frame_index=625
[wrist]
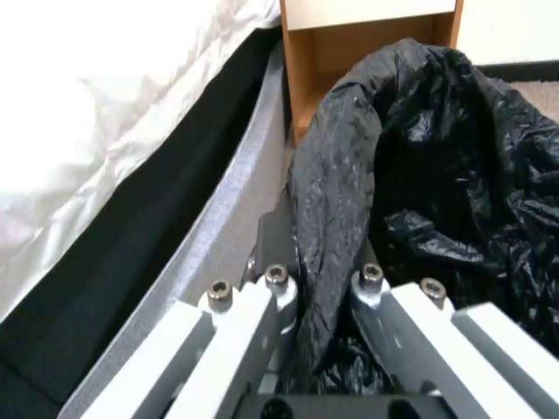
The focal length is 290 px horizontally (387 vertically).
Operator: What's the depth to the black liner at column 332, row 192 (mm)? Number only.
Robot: 107
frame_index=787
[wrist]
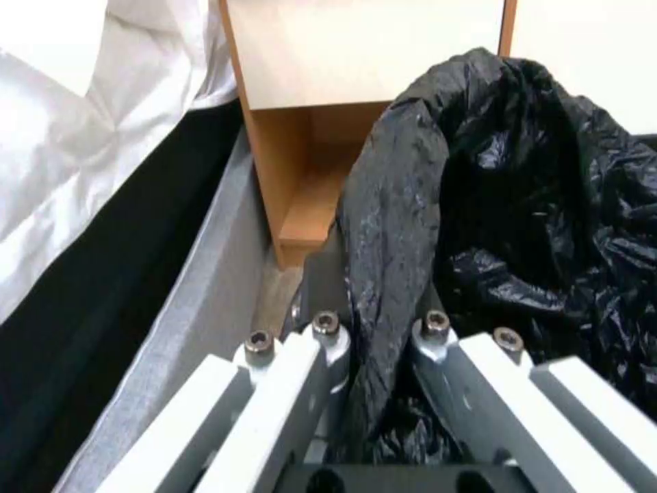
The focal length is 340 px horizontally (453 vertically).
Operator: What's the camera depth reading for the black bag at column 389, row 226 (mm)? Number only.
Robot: 110
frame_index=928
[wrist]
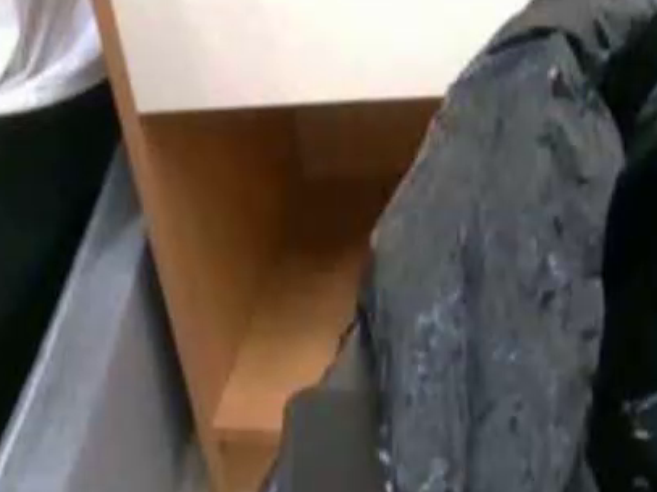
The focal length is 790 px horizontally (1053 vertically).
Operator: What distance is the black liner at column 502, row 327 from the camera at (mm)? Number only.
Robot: 109
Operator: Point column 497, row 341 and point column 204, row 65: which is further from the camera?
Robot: point column 204, row 65
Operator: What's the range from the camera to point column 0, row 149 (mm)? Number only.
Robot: 506
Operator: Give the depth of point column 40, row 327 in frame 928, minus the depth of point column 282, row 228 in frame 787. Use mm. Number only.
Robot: -165
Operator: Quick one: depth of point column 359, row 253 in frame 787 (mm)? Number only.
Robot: 110
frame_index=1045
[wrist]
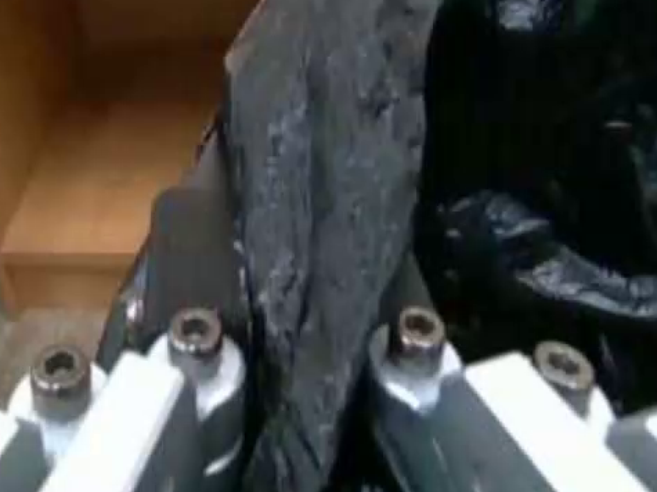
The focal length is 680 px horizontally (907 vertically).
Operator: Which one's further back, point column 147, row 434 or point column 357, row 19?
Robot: point column 357, row 19
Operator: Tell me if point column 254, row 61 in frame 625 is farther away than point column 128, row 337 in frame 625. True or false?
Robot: True.
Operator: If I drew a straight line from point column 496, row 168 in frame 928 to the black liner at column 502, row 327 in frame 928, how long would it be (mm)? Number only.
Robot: 23
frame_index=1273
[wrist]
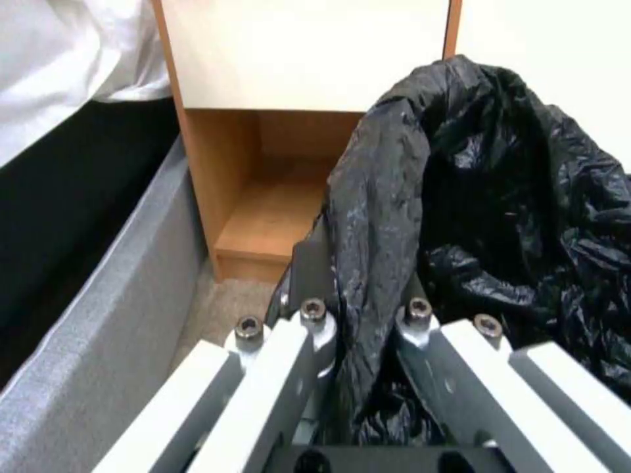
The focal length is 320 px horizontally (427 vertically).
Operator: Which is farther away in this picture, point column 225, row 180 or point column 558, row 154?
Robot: point column 225, row 180
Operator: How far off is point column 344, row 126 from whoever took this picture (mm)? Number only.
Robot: 782
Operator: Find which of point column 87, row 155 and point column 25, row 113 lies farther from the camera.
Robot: point column 87, row 155
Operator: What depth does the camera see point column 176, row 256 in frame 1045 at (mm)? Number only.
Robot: 109
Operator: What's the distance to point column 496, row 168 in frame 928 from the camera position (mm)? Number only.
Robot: 123
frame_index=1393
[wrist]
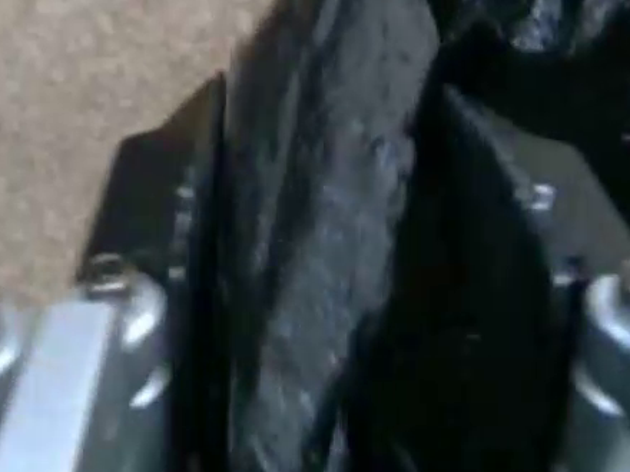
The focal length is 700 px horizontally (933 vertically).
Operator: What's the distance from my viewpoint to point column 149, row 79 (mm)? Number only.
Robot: 452
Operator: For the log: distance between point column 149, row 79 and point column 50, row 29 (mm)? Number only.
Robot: 67
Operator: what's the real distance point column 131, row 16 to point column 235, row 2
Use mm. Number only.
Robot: 91
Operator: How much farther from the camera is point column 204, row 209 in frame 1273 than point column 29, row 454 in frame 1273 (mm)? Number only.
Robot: 284
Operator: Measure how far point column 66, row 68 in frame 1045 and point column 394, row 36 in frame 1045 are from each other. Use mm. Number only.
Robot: 717
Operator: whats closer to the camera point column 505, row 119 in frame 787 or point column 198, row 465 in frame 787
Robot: point column 198, row 465 in frame 787
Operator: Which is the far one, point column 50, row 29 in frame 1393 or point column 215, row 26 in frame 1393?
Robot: point column 215, row 26 in frame 1393
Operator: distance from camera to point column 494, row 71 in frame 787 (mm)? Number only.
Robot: 148
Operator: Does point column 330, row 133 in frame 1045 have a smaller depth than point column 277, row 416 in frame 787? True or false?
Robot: False.
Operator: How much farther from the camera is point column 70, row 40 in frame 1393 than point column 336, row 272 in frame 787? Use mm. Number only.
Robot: 317
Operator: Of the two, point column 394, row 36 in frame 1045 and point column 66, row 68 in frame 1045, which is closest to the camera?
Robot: point column 394, row 36 in frame 1045
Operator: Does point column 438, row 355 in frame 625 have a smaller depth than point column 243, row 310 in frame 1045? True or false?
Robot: True.
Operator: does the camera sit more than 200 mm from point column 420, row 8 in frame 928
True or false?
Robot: True.
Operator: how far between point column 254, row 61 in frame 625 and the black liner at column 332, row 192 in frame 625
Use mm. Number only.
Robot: 654
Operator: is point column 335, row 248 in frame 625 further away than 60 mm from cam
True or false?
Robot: True.
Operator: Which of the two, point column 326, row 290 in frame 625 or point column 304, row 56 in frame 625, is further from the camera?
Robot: point column 304, row 56 in frame 625
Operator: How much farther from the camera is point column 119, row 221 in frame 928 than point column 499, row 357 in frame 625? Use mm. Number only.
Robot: 557
